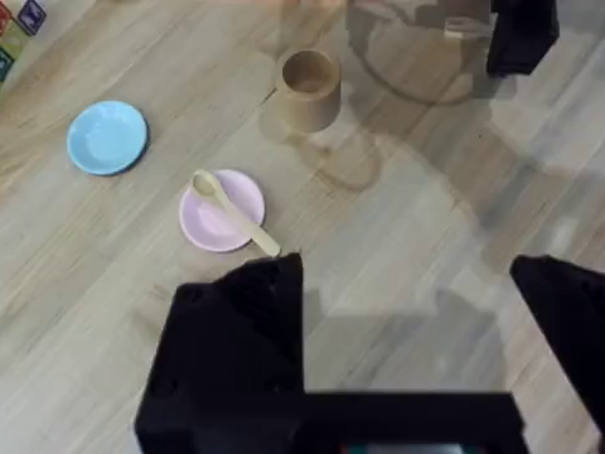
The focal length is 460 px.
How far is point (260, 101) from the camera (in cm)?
46.4
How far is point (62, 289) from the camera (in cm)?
42.3
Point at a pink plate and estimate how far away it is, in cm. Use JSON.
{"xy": [208, 227], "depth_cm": 42.6}
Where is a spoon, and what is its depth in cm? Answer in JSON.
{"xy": [204, 183], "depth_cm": 42.8}
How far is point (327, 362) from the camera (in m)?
0.393
